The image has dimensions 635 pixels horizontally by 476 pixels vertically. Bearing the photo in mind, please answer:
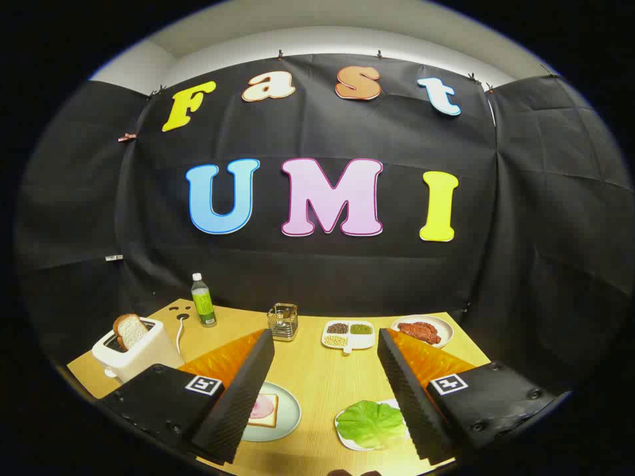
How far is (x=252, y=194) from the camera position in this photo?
776 mm

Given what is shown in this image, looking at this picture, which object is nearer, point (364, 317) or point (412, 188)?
point (412, 188)

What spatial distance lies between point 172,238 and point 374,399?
1.01m

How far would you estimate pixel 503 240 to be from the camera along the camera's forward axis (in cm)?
67.1

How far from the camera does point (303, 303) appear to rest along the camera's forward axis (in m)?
0.82

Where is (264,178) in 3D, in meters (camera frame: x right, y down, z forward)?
(-0.199, -0.253, 0.764)

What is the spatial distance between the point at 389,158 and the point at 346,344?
0.73 m

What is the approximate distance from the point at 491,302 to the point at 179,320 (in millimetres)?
1291

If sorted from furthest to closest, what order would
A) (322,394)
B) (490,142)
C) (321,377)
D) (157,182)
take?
(157,182) > (490,142) > (321,377) > (322,394)

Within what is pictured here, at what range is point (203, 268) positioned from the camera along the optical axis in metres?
0.84

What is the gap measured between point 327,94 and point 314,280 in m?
0.86

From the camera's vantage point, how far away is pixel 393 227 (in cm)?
75.3

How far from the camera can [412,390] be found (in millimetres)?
64

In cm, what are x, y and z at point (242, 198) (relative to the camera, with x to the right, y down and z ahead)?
(-28.6, -17.3, 78.0)

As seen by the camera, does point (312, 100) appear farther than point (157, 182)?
No

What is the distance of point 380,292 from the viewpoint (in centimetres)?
78.9

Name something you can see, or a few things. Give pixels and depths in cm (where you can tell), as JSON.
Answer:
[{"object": "small glass holder", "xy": [283, 322]}, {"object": "white toaster", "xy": [132, 357]}, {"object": "green bottle", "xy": [203, 301], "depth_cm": 61.8}, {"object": "white tray", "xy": [353, 445]}, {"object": "pale round plate", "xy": [294, 411]}, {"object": "green lettuce leaf", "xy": [372, 423]}]

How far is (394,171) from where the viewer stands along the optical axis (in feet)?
2.38
